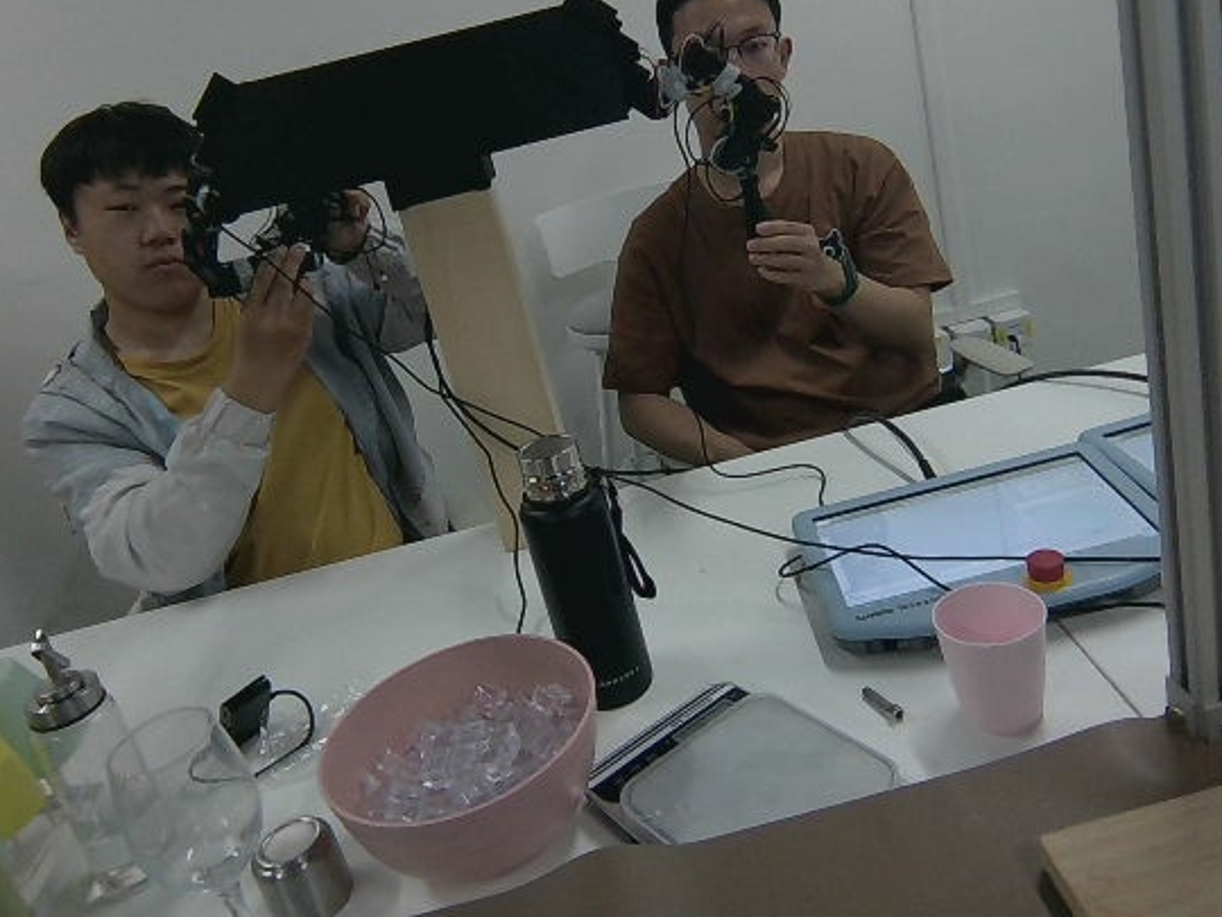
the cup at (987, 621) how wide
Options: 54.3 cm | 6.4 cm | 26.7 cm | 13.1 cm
6.4 cm
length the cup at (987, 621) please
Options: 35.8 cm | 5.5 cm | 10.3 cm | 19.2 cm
10.3 cm
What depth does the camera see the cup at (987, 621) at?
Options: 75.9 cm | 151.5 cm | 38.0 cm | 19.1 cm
75.9 cm
